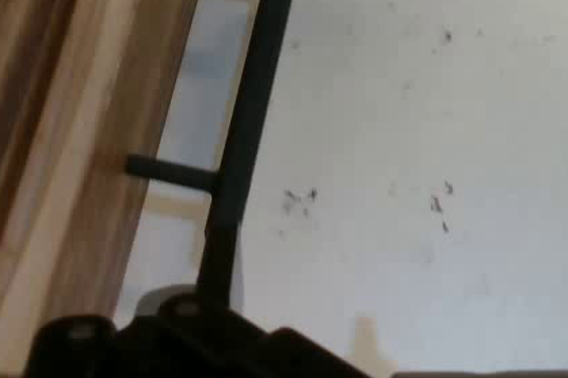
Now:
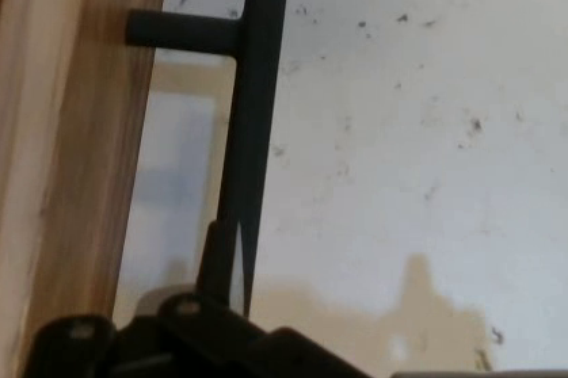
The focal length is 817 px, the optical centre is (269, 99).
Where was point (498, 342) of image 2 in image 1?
[448, 194]
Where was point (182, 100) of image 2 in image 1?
[223, 2]
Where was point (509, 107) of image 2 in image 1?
[474, 27]
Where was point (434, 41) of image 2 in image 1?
out of view
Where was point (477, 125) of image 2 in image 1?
[448, 38]
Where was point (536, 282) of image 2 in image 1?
[481, 154]
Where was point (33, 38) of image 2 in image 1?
out of view
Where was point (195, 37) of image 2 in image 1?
out of view
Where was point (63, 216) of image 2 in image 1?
[141, 25]
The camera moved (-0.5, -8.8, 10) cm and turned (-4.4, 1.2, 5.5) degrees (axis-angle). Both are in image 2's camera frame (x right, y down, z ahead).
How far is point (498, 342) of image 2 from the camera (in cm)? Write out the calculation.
Same point in image 1: (448, 194)
Lens distortion: small
Without the rotation = (448, 194) rotated by (4.4, -1.2, -5.5) degrees = (434, 114)
Shift in y = 114 - 342 = -228 px
Pixels from centre = 114 - 99 = 15 px
Depth = (focal length · move down - pixels from centre · move ahead) / shift = (817 · (-8.8) - 15 · 10) / (-228) = (-7189.6 - 150) / (-228) = -7339.6 / (-228) = 32.2 cm
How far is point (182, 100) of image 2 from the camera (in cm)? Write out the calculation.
Same point in image 1: (223, 2)
Lens distortion: small
Without the rotation = (223, 2) rotated by (4.4, -1.2, -5.5) degrees = (193, -57)
Shift in y = -57 - 100 = -157 px
Pixels from centre = -57 - 99 = -156 px
Depth = (focal length · move down - pixels from centre · move ahead) / shift = (817 · (-8.8) - (-156) · 10) / (-157) = (-7189.6 - (-1560)) / (-157) = -5629.6 / (-157) = 35.9 cm
